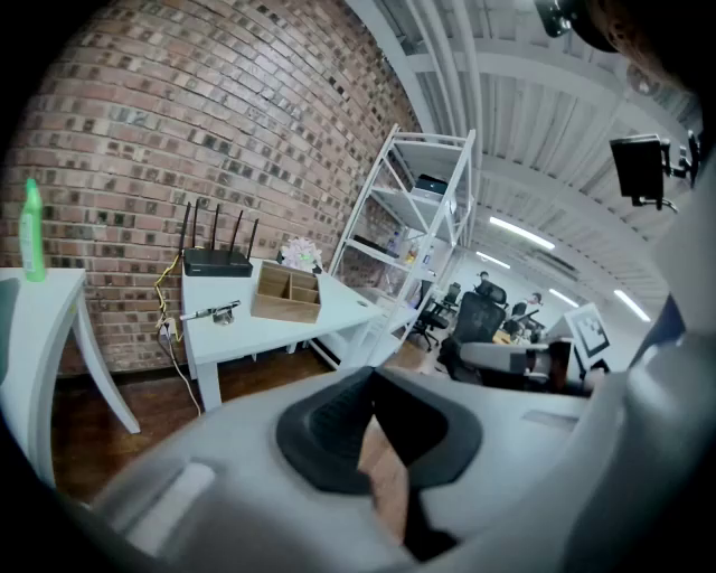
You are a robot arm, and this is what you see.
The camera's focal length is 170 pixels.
farther target (the spot at [298, 334], the spot at [351, 343]): the spot at [351, 343]
depth of the spot at [472, 365]: 15.5 cm
the spot at [365, 346] depth (from camera): 133.9 cm
the spot at [418, 325] camera depth: 255.8 cm
